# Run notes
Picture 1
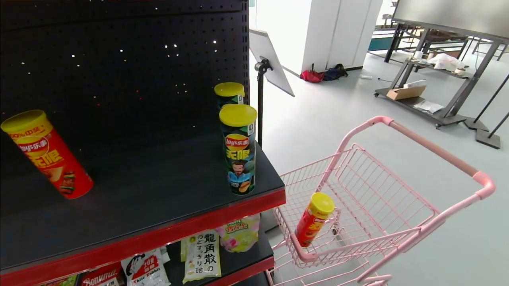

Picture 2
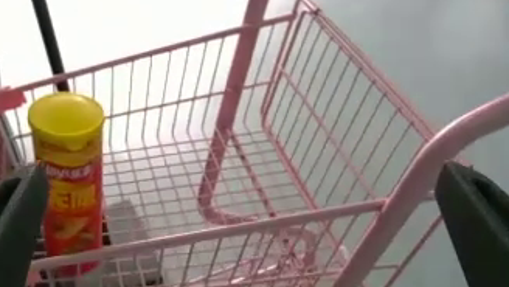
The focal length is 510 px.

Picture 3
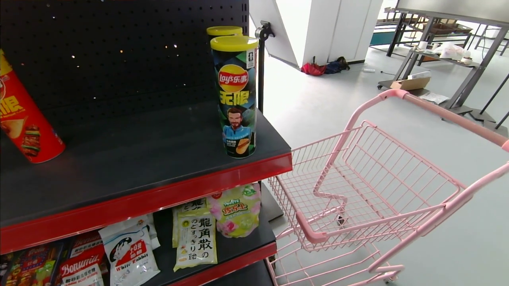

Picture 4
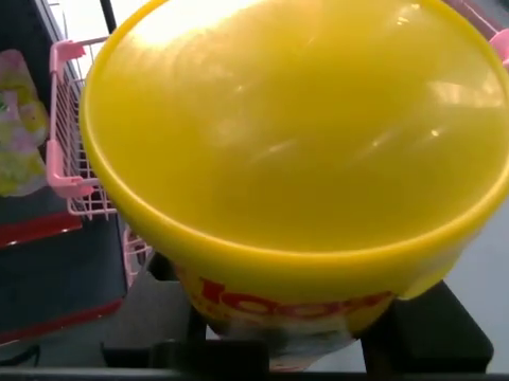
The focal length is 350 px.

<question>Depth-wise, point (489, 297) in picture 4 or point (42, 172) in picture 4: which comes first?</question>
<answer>Point (42, 172) in picture 4.</answer>
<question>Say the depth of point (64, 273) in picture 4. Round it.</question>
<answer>1.0 m.</answer>
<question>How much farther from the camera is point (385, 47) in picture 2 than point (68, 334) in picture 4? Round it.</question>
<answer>1.3 m.</answer>
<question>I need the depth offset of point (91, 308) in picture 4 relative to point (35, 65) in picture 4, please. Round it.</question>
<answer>0.3 m.</answer>
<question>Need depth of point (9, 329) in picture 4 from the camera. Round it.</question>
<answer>0.9 m.</answer>
